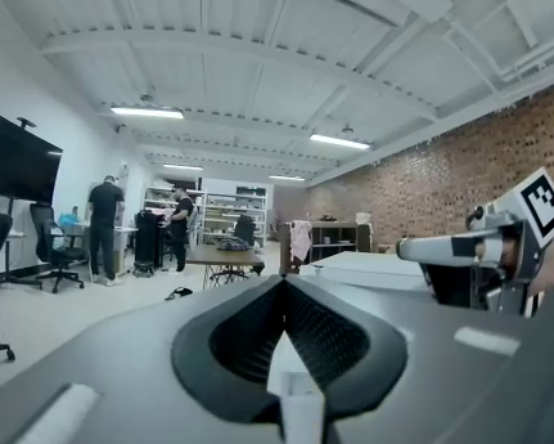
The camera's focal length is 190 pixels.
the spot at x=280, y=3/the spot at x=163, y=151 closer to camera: The spot at x=280, y=3
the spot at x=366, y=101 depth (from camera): 2.44 m
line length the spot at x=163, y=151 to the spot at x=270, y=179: 2.65 m
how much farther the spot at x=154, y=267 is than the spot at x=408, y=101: 1.23 m
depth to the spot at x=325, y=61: 1.77 m
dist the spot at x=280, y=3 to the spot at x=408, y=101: 2.20 m
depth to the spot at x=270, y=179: 4.61 m
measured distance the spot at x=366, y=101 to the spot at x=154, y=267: 4.63 m
